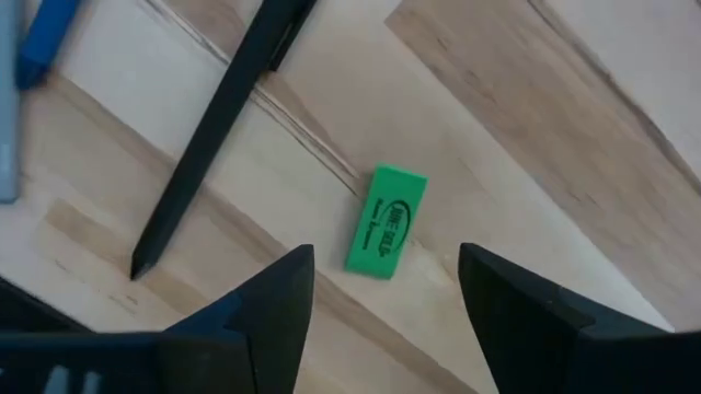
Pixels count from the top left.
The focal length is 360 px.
Input: Under 0.2 meters from my fingertips to the blue pen at <52, 21>?
a: Yes
b: No
Output: a
Input: Calculate the end-effector-frame translation, excluding approach, that aligns the gripper with the dark pen at <280, 16>.
a: right by 0.036 meters, up by 0.071 meters
b: left by 0.036 meters, up by 0.071 meters
c: left by 0.036 meters, down by 0.071 meters
d: right by 0.036 meters, down by 0.071 meters
Output: b
Input: Left of the end effector or right of it, where's the grey pen at <8, 196>?
a: left
b: right
Output: a
Input: I need to line up with the green eraser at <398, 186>. How far sideways (meters)?
Output: Right by 0.005 meters
Input: Robot, how far forward along the gripper's pointing direction is the dark pen at <280, 16> from your fingertips?
a: 0.033 meters
b: 0.061 meters
c: 0.113 meters
d: 0.018 meters
Output: a
Input: How far must I push the gripper forward so the fingertips line up with the grey pen at <8, 196>?
a: 0.052 meters
b: 0.013 meters
c: 0.026 meters
Output: c
